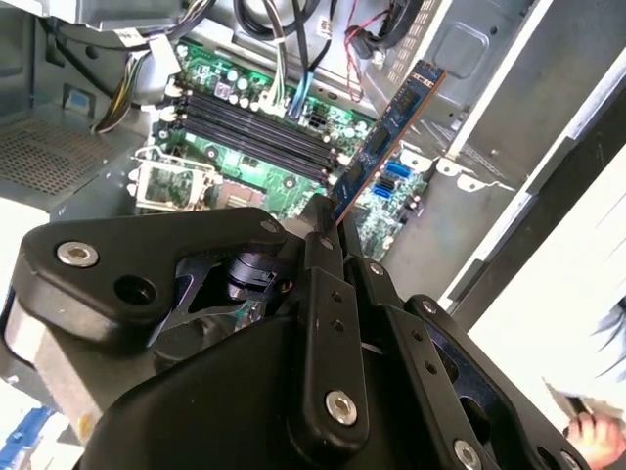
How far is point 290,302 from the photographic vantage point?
0.100 meters

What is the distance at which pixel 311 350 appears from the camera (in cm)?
7.2

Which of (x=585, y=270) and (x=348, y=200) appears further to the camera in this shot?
(x=585, y=270)

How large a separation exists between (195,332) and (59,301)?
30.0 cm

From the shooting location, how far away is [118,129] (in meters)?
0.339

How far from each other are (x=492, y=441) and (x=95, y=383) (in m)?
0.082

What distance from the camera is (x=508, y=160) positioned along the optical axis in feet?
0.860

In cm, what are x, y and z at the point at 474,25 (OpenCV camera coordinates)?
(13.0, -16.6, 30.6)

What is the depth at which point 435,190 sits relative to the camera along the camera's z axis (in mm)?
344

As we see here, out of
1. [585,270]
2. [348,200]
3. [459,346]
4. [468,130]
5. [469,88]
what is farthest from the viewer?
[585,270]

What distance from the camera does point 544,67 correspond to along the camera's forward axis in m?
0.255

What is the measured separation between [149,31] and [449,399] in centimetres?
31.1

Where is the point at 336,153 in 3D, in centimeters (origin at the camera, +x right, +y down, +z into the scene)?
(2.2, -7.0, 33.6)

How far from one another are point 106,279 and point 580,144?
21.4 cm

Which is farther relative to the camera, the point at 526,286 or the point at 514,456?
the point at 526,286

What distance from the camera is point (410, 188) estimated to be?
36.2 cm

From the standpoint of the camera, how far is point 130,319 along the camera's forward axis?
0.065 m

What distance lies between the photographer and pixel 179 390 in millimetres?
60

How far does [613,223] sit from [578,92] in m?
0.696

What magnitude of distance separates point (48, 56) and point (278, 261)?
0.330m

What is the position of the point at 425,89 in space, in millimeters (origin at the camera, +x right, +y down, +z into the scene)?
(37, -47, 126)

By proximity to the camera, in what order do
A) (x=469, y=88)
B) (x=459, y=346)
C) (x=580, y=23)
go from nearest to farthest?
(x=459, y=346)
(x=580, y=23)
(x=469, y=88)

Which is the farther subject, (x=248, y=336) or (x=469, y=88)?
(x=469, y=88)
